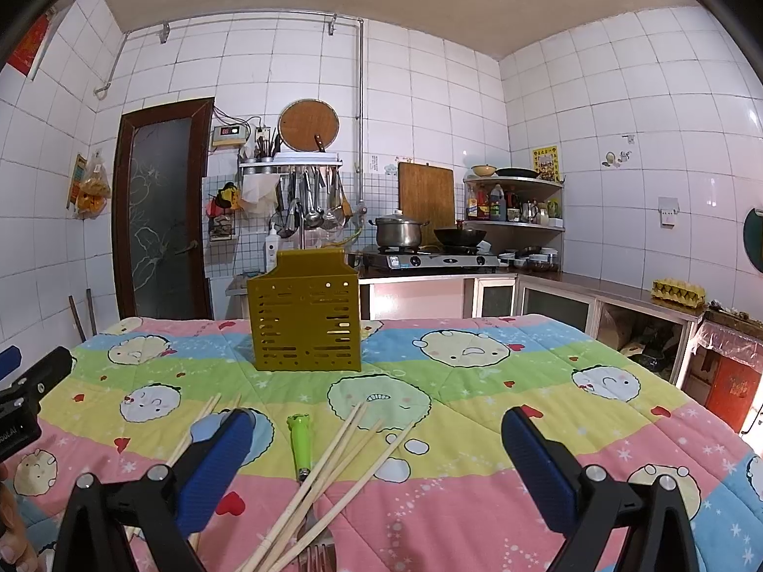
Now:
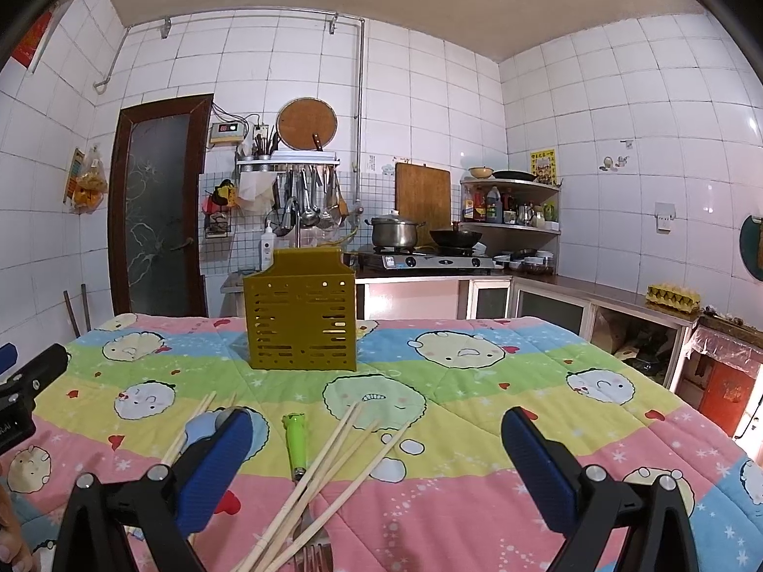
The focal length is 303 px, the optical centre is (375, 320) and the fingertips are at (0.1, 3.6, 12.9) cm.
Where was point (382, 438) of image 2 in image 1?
[387, 438]
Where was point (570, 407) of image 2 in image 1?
[574, 405]
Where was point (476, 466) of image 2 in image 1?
[480, 465]
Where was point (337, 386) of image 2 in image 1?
[342, 386]
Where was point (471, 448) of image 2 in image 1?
[475, 448]
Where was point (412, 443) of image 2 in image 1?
[417, 443]
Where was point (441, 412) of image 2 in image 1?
[446, 412]
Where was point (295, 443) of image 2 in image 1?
[300, 444]
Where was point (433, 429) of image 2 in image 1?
[437, 429]
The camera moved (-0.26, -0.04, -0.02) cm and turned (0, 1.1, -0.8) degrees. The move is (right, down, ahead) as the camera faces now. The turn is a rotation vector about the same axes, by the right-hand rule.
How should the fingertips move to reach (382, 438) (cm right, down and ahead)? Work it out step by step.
Same point in image 1: (387, 438)
Lens distortion: small
Without the rotation = (387, 438) rotated by (0, -1.1, 0.8) degrees = (380, 438)
Disparity in x = 380 - 382 = -2 px, too small to triangulate
Depth ≈ 26.3 cm
Right of the camera ≈ 0.7 cm
Down from the camera ≈ 10.8 cm
Offset = (right, down, depth) - fingertips = (0.7, 10.8, 26.3) - (0.1, 3.6, 12.9) = (0.6, 7.2, 13.4) cm
Between the fingers? no
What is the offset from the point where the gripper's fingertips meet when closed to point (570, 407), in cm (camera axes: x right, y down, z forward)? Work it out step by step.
Same point in image 1: (574, 405)
Lens distortion: too large to triangulate
Depth ≈ 27.7 cm
Right of the camera ≈ 21.8 cm
Down from the camera ≈ 9.6 cm
Offset = (right, down, depth) - fingertips = (21.8, 9.6, 27.7) - (0.1, 3.6, 12.9) = (21.7, 6.0, 14.8) cm
Between the fingers? no
